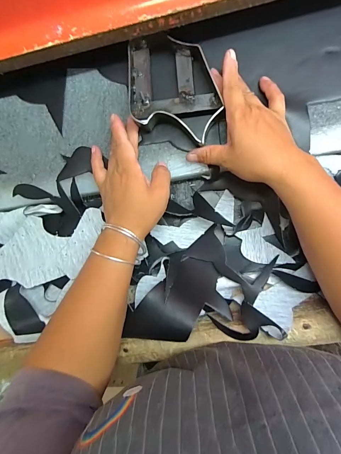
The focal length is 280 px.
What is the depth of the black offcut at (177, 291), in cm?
36.9
